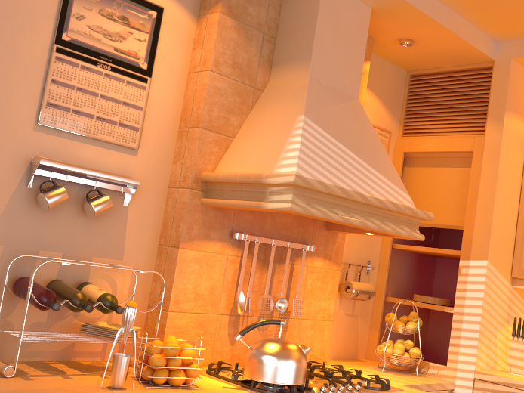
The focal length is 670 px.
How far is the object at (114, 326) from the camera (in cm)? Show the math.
Endpoints: (81, 325), (141, 328)
True span ≈ 22.3 cm
Apparent span = sqrt((141 - 81)^2 + (328 - 325)^2) = 60 px
Depth = focal length * true span / apparent span = 670 * 22.3 / 60 = 249.0 cm
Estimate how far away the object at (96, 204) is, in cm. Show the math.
Endpoints: (84, 210), (109, 197)
True span ≈ 10.8 cm
Apparent span = sqrt((109 - 84)^2 + (210 - 197)^2) = 28 px
Depth = focal length * true span / apparent span = 670 * 10.8 / 28 = 258.4 cm
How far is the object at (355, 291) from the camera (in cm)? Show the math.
Endpoints: (339, 288), (375, 292)
True span ≈ 19.6 cm
Apparent span = sqrt((375 - 339)^2 + (292 - 288)^2) = 36 px
Depth = focal length * true span / apparent span = 670 * 19.6 / 36 = 364.8 cm
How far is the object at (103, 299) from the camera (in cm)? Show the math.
Endpoints: (76, 287), (123, 312)
True span ≈ 19.2 cm
Apparent span = sqrt((123 - 76)^2 + (312 - 287)^2) = 53 px
Depth = focal length * true span / apparent span = 670 * 19.2 / 53 = 242.7 cm
